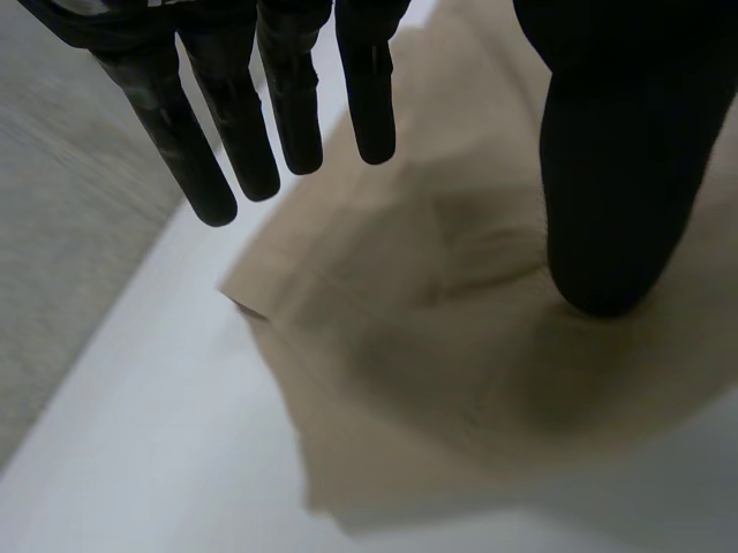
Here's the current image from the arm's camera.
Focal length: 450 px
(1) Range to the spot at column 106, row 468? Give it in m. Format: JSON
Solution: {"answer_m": 0.258}
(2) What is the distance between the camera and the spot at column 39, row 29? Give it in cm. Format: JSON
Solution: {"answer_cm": 43.9}
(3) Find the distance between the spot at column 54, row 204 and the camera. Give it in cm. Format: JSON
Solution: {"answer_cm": 44.9}
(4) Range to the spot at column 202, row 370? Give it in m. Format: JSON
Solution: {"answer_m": 0.242}
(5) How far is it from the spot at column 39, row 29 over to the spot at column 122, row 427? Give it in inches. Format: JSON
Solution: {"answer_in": 16.2}
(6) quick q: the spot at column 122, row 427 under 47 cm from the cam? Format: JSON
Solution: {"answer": true}
